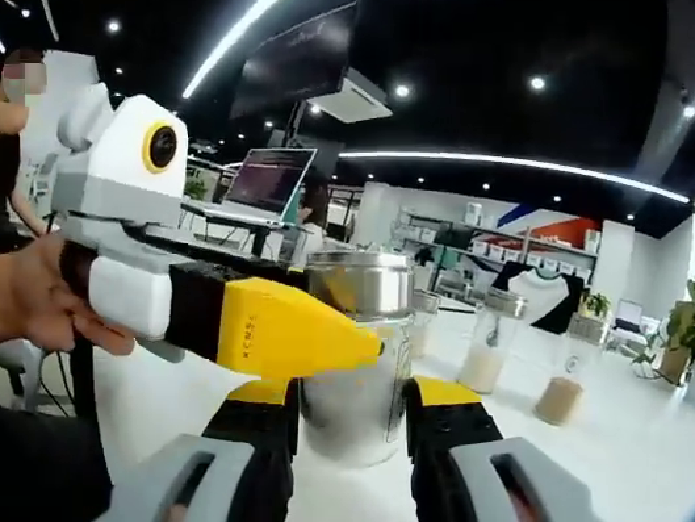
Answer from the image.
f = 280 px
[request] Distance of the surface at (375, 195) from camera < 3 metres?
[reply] No.
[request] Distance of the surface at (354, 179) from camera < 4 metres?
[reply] No.
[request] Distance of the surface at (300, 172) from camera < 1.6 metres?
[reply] Yes.
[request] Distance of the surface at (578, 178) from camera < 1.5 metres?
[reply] No.
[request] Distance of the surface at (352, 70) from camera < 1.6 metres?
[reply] No.
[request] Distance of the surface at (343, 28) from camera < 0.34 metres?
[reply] No.
